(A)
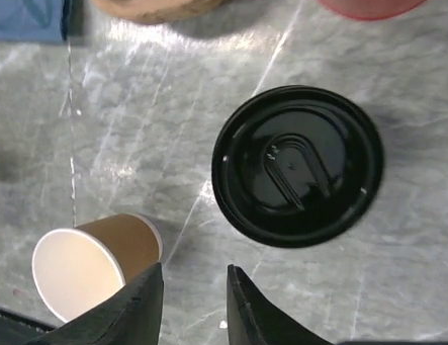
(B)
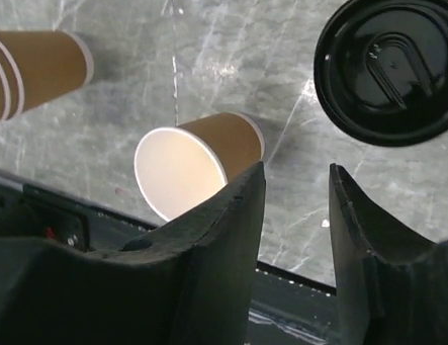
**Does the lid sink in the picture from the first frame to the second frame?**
No

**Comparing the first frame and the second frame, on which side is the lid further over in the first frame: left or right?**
Left

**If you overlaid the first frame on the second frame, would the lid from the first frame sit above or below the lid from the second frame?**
Below

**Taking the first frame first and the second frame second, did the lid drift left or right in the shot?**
Right

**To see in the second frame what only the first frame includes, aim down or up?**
Up

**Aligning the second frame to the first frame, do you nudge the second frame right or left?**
Left

